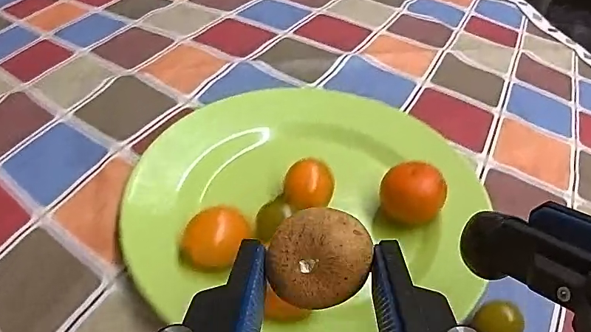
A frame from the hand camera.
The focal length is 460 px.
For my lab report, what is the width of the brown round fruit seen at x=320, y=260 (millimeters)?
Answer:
It's about 26 mm across.
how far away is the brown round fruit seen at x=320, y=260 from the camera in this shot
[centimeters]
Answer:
Looks like 10.6 cm.
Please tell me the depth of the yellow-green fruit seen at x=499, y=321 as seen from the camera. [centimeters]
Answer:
About 20.3 cm.
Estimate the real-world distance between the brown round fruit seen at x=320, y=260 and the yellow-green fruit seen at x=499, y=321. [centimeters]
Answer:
Roughly 14.6 cm in a straight line.
